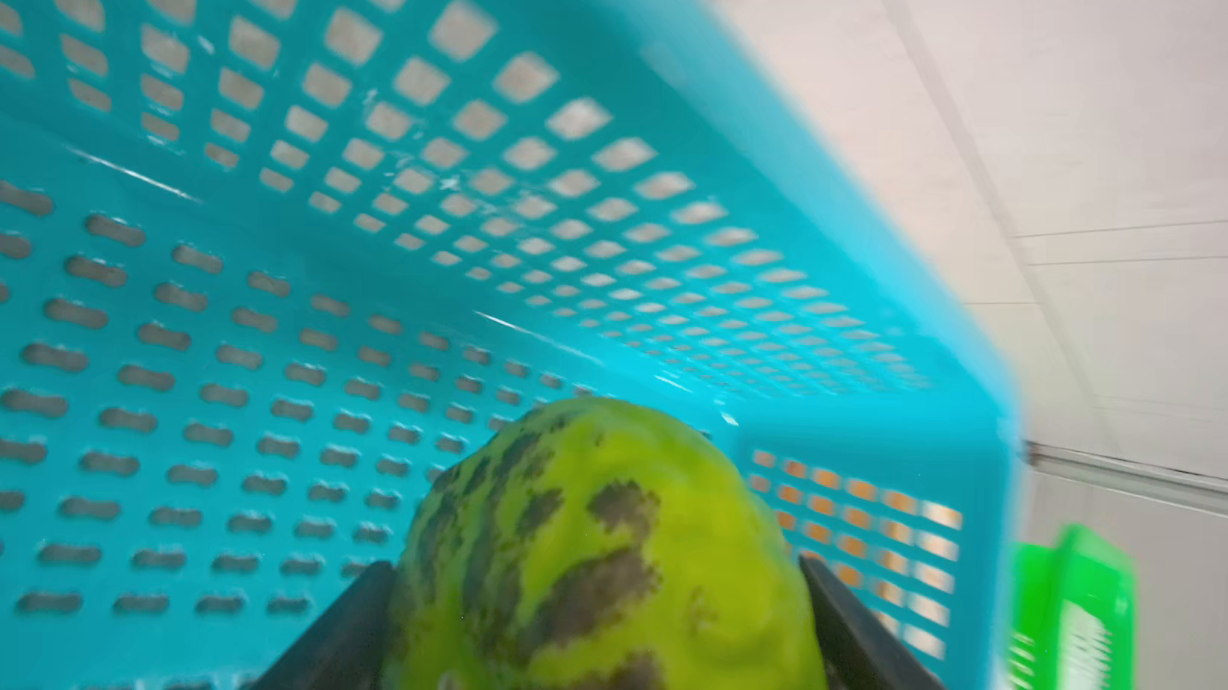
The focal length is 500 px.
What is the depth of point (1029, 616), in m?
0.309
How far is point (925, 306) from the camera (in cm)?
13.4
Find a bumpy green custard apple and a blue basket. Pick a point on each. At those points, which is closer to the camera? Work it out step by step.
Bumpy green custard apple: at (603, 586), depth: about 6.0 cm
Blue basket: at (349, 163), depth: about 10.3 cm
Depths: 6.0 < 10.3
Closer to the camera: bumpy green custard apple
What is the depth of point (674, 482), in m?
0.069
